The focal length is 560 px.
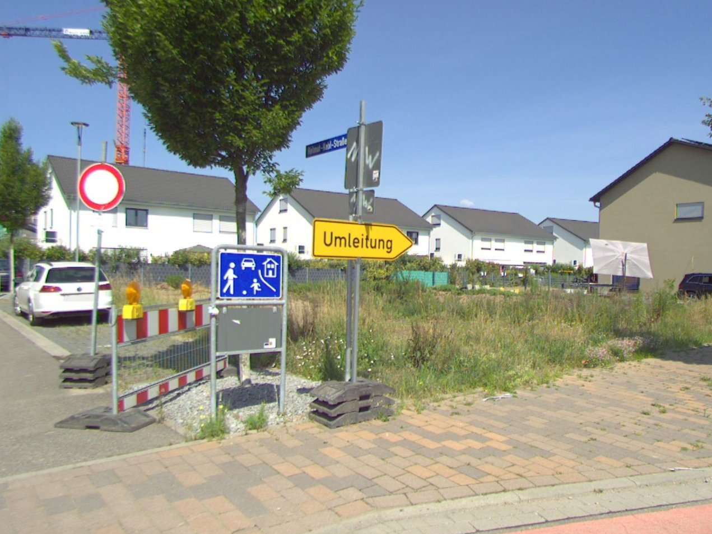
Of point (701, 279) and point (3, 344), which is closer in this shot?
point (3, 344)

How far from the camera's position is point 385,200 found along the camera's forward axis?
6095 centimetres

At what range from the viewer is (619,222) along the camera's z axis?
32.9 meters

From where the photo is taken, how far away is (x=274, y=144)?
20.7 ft

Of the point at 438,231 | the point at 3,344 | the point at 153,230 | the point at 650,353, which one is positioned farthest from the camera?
the point at 438,231

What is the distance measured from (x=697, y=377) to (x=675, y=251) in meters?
25.9

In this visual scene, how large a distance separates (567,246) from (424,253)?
111 feet

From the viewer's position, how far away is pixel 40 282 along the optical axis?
1327 cm

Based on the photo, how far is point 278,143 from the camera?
632 cm

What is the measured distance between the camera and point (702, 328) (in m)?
12.8

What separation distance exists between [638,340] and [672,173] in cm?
2497

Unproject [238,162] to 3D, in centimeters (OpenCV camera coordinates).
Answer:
(-124, -108, 608)

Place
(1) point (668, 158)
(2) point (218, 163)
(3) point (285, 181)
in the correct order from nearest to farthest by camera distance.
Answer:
(3) point (285, 181) < (2) point (218, 163) < (1) point (668, 158)

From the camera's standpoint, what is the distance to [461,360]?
7345mm

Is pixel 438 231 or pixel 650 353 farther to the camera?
pixel 438 231

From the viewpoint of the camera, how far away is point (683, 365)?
8.52 meters

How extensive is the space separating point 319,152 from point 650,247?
2965cm

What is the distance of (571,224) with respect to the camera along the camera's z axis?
7385 centimetres

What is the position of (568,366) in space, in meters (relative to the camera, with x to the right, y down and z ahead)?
(3.19, 1.43, 8.10)

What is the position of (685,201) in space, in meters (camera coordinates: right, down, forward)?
(18.23, -3.49, 29.48)

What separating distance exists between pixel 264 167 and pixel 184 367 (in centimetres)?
343

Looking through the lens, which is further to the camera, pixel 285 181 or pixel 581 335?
pixel 581 335

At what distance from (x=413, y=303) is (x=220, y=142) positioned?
28573 mm
